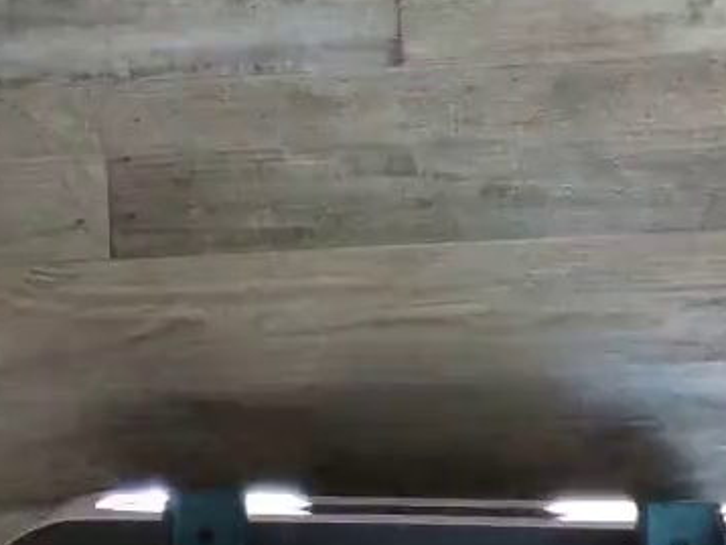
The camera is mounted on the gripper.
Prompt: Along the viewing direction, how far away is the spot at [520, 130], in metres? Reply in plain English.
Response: The distance from the camera to the spot at [520, 130] is 0.965 m.

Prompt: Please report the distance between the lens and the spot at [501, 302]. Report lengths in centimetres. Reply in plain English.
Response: In this image, the depth of the spot at [501, 302] is roughly 96.1 cm.

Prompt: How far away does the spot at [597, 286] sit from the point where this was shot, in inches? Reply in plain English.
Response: Along the camera's viewing axis, the spot at [597, 286] is 37.8 in out.

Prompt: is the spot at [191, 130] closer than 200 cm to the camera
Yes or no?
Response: yes

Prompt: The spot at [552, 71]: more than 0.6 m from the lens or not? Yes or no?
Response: yes

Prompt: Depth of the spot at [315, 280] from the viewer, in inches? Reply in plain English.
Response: Measured from the camera, the spot at [315, 280] is 37.8 in away.

